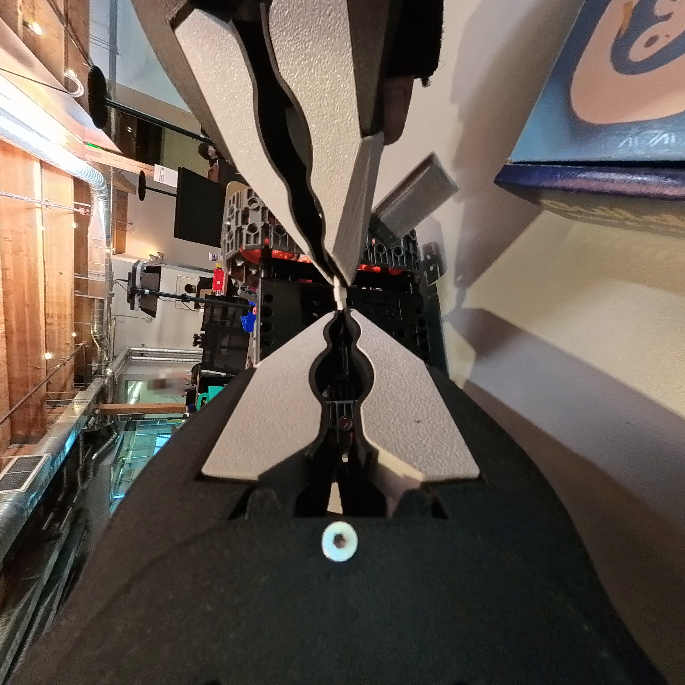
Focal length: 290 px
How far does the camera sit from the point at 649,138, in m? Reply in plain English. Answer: Along the camera's viewing axis, the point at 649,138 is 0.068m out.
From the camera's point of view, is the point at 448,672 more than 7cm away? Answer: no
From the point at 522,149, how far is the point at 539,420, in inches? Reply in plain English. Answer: The 3D distance between the point at 522,149 and the point at 539,420 comes to 4.5in.
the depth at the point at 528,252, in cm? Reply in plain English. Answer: The point at 528,252 sits 14.6cm from the camera.
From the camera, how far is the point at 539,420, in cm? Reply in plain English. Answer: The point at 539,420 sits 13.6cm from the camera.
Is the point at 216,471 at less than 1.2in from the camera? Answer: no
